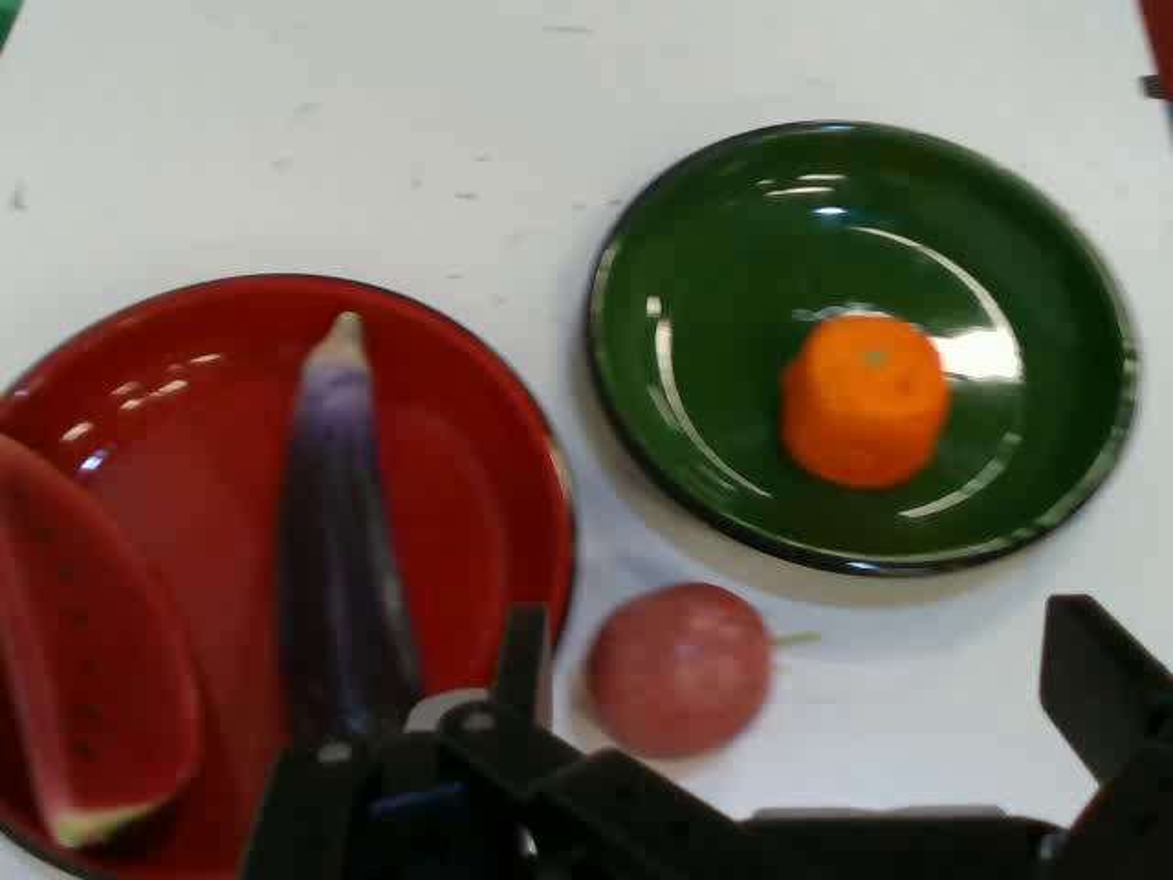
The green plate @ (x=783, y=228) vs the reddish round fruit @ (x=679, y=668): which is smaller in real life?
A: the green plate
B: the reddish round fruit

B

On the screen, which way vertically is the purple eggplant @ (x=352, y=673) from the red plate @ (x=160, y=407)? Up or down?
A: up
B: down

B

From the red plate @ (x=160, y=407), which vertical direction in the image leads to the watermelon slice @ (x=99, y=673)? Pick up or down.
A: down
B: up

A

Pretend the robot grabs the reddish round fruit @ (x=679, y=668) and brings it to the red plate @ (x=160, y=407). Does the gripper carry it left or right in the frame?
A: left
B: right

A

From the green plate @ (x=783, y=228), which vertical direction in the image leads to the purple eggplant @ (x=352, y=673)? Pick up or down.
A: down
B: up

A

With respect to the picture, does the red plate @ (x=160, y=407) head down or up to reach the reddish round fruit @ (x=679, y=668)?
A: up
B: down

B

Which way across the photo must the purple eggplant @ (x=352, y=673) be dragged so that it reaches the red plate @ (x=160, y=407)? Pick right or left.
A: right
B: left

B

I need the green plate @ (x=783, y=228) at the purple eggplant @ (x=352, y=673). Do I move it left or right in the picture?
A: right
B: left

B

